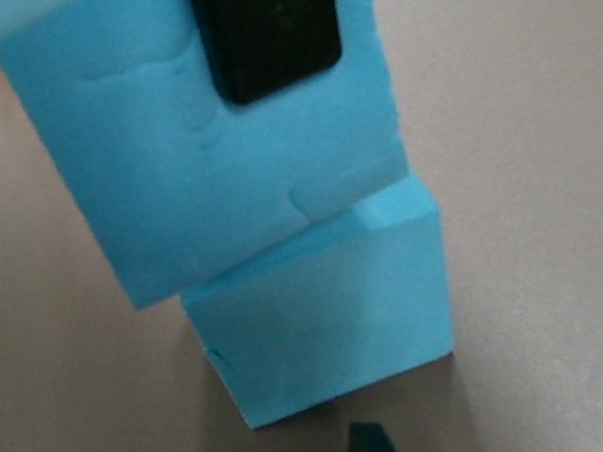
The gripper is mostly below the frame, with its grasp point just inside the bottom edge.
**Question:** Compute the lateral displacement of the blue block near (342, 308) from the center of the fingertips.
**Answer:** From here, 45 mm to the right.

